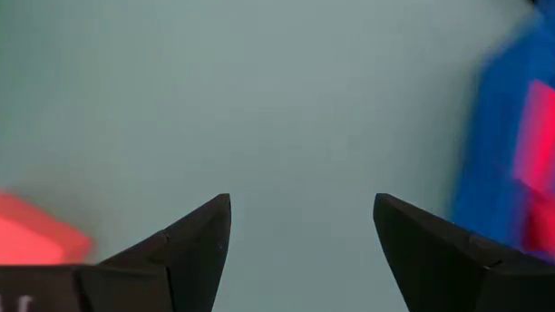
(1) Identify whichever of the red block at (19,233) and point (405,35) lies farther from the camera.
Solution: Point (405,35)
(2) Identify whichever of point (364,48) and point (61,204) lies farther from the camera.
Solution: Point (364,48)
(3) Identify whichever of point (88,235) and point (331,68) lies farther from the camera.
Solution: Point (331,68)
(4) Tell me the distance from the viewpoint to point (261,233). Round it.
Solution: Roughly 7 inches
(5) How far does the camera sit from point (68,47)? Round it.
Solution: Roughly 7 inches
(6) how far apart the red block at (19,233) and point (331,68)
Round it.
Solution: Roughly 8 inches
